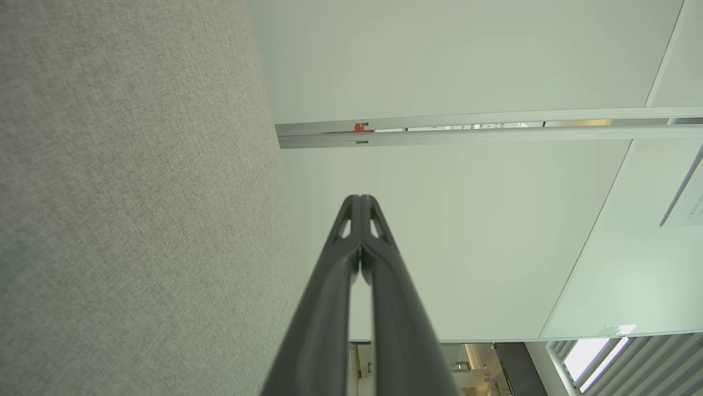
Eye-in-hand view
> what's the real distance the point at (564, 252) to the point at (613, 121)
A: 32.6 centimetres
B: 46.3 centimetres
B
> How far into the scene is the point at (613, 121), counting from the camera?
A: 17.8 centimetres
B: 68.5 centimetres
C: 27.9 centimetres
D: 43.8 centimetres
B
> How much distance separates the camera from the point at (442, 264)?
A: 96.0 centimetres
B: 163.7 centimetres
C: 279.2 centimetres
A
